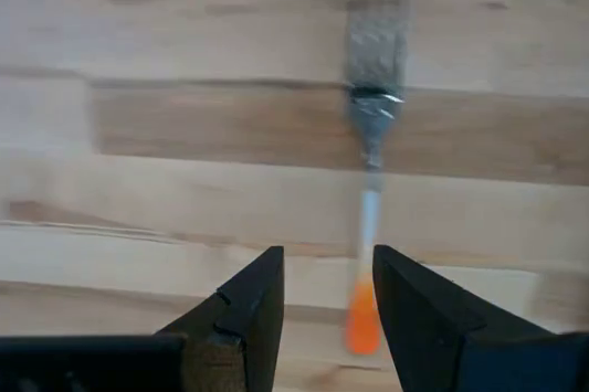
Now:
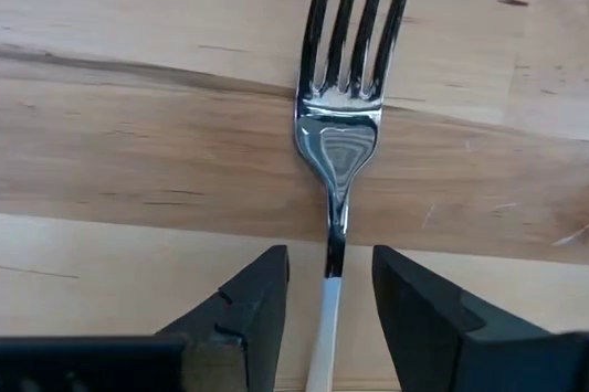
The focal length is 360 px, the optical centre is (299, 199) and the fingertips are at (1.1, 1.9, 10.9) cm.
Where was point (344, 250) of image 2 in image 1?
[380, 176]
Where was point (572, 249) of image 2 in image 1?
[549, 172]
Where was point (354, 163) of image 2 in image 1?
[383, 126]
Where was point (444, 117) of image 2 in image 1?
[449, 90]
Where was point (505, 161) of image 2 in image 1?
[493, 116]
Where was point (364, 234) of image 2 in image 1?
[393, 167]
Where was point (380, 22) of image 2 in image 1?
[391, 35]
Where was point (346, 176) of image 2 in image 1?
[379, 132]
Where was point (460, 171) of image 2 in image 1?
[460, 124]
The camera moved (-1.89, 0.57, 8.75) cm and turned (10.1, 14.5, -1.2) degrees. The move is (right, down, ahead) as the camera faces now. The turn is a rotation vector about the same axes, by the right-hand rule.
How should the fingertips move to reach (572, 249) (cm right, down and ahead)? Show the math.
Same point in image 1: (549, 172)
Lens distortion: small
With the camera's turn undone = (549, 172) rotated by (-10.1, -14.5, 1.2) degrees = (432, 239)
Shift in x = 432 - 572 = -140 px
Pixels from centre = 432 - 299 = 133 px
Depth = (focal length * move right - pixels from centre * move ahead) / shift = (360 * (-1.89) - 133 * 8.75) / (-140) = (-680.4 - 1163.75) / (-140) = -1844.15 / (-140) = 13.2 cm
Right of the camera ~ 10.2 cm
Down from the camera ~ 1.8 cm
From the fingertips = (right, down, depth) - fingertips = (10.2, 1.8, 13.2) - (1.1, 1.9, 10.9) = (9.1, -0.1, 2.3) cm
Would the fingertips close on that exact spot? no
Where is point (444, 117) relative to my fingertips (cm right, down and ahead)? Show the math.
Same point in image 1: (449, 90)
Lens distortion: small
With the camera's turn undone = (449, 90) rotated by (-10.1, -14.5, 1.2) degrees = (348, 163)
Shift in x = 348 - 444 = -96 px
Pixels from centre = 348 - 299 = 49 px
Depth = (focal length * move right - pixels from centre * move ahead) / shift = (360 * (-1.89) - 49 * 8.75) / (-96) = (-680.4 - 428.75) / (-96) = -1109.15 / (-96) = 11.6 cm
Right of the camera = (x - centre x) * depth / focal length = (444 - 299) * 11.6 / 360 = 4.7 cm
Down from the camera = (y - centre y) * depth / focal length = (117 - 199) * 11.6 / 360 = -2.6 cm
From the fingertips = (right, down, depth) - fingertips = (4.7, -2.6, 11.6) - (1.1, 1.9, 10.9) = (3.6, -4.5, 0.7) cm
Would the fingertips close on that exact spot? no
